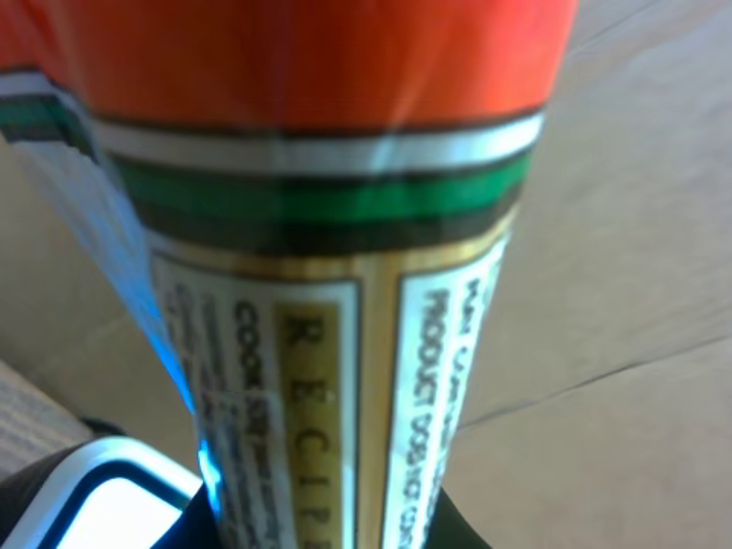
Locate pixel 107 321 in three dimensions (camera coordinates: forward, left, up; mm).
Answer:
(233, 127, -23)

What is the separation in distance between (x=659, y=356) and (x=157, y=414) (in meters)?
0.251

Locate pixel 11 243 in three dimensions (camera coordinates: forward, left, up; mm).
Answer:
(212, 161, 14)

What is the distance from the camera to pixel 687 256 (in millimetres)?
200

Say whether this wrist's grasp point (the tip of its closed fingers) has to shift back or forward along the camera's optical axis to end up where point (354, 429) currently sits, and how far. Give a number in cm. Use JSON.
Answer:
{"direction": "back", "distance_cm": 3.7}

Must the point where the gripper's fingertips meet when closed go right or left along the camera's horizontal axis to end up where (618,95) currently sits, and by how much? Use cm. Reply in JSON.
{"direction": "right", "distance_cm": 9.0}

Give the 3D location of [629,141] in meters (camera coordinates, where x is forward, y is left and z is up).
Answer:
(0.177, -0.091, 0.046)

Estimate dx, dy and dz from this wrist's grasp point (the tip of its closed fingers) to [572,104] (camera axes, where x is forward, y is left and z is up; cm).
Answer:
(7.6, -7.6, 9.2)

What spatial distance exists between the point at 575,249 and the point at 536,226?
0.019 m

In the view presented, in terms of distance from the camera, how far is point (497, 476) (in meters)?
0.283

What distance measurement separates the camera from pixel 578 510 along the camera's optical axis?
29.5 cm

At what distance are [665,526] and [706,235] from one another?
0.197 meters

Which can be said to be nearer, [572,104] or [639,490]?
[572,104]

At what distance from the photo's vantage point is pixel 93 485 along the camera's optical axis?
6.11 inches

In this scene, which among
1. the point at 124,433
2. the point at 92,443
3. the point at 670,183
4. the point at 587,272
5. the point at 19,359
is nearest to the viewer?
the point at 92,443

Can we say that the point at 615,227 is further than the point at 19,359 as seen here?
No

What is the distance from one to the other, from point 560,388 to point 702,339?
6.2cm

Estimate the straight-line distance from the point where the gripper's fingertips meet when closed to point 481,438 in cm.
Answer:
19.1

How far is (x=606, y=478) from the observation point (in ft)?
0.911

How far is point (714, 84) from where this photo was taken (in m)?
0.165

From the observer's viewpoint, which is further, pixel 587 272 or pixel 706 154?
pixel 587 272

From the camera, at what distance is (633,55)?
16.2 centimetres

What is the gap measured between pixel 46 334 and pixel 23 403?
34 millimetres

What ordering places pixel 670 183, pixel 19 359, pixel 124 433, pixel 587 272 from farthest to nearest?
1. pixel 124 433
2. pixel 19 359
3. pixel 587 272
4. pixel 670 183

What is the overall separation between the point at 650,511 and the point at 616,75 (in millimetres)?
249

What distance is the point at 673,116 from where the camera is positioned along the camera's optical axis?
17.1 cm

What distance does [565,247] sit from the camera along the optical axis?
0.659 ft
